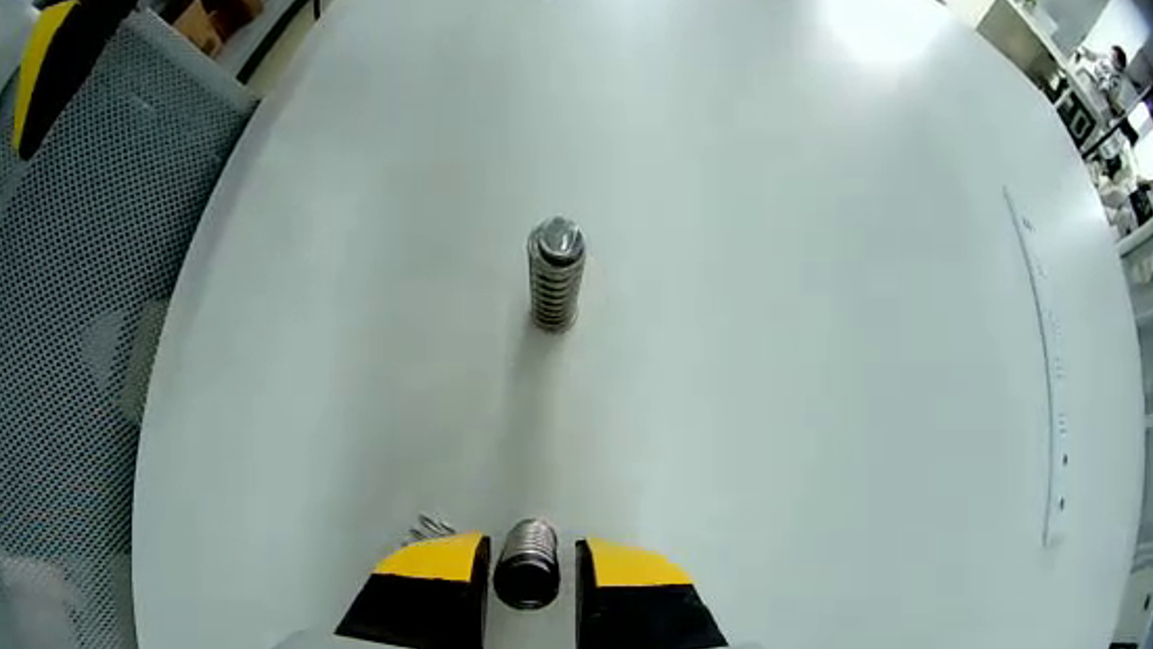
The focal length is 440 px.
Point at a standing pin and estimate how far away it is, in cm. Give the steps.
Pixel: (557, 273)
Edge pixels: (530, 274), (582, 274)
Size in pixels = 582 - 530 = 52 px
True size ≈ 1.4 cm
Distance from the camera = focal length * true size / size in pixels = 440 * 1.4 / 52 = 11.8 cm
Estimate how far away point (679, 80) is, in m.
0.203
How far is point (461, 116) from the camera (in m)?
0.198
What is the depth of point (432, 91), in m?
0.205
